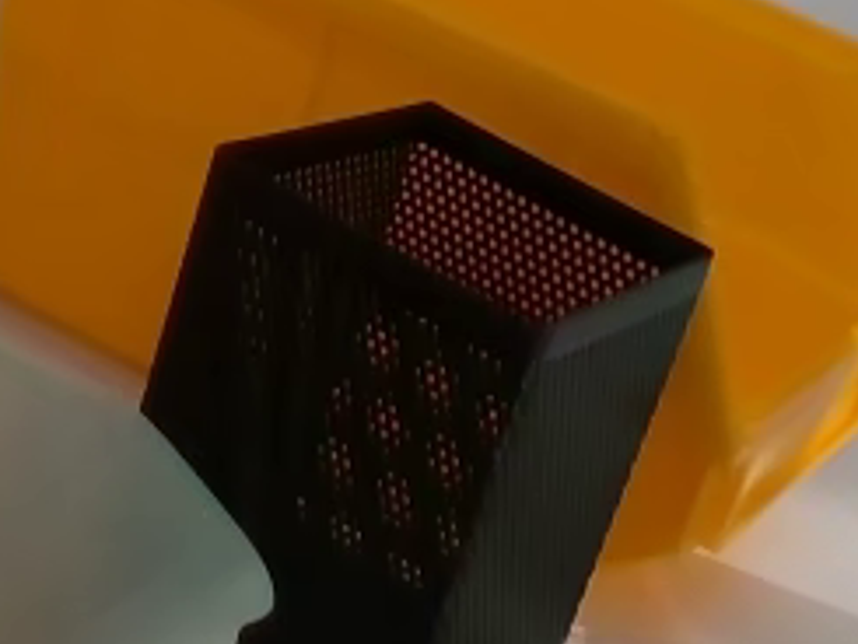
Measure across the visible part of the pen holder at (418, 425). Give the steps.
True span: about 9.5 cm
Edges: (152, 377), (599, 552)
Span in the image = sqrt((599 - 152)^2 + (552 - 377)^2) = 480 px
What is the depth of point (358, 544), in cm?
37.3
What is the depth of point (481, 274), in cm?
43.0
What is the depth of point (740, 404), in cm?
46.0
